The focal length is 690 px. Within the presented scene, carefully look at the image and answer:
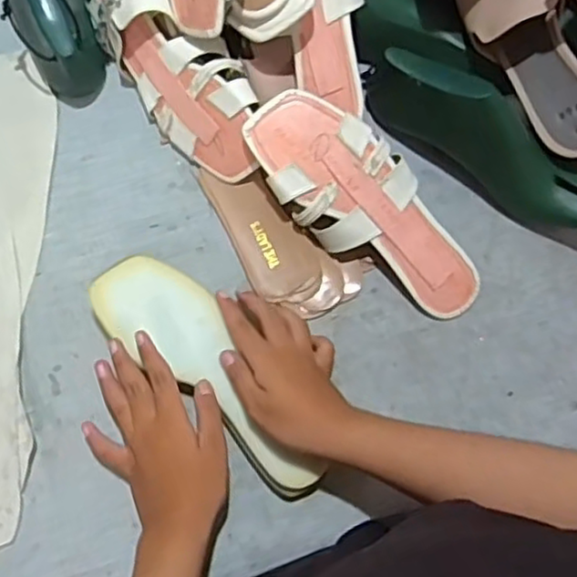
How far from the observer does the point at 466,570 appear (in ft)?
0.97

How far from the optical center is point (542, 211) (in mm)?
626

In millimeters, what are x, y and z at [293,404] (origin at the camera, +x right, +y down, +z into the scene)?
(1, 83, 517)

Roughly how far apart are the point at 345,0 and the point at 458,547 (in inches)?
17.92

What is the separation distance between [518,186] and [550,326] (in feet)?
0.41

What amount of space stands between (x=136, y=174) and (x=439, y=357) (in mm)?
319

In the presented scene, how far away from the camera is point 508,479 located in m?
0.43

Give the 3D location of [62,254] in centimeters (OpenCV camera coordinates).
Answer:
(-20.5, -3.2, 60.5)

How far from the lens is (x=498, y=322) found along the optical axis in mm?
618

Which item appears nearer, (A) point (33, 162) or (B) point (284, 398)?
(B) point (284, 398)

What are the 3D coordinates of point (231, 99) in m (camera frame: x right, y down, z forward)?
(-0.050, -0.165, 0.582)

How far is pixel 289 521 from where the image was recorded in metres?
0.56

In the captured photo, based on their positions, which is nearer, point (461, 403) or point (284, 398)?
point (284, 398)

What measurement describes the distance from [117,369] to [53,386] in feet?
0.24

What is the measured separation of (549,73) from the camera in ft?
1.93

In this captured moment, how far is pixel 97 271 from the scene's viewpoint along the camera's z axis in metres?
0.61

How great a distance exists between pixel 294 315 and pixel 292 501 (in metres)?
0.15

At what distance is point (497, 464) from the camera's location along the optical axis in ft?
1.45

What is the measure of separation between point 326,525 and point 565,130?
1.240ft

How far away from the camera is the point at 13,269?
0.59 meters
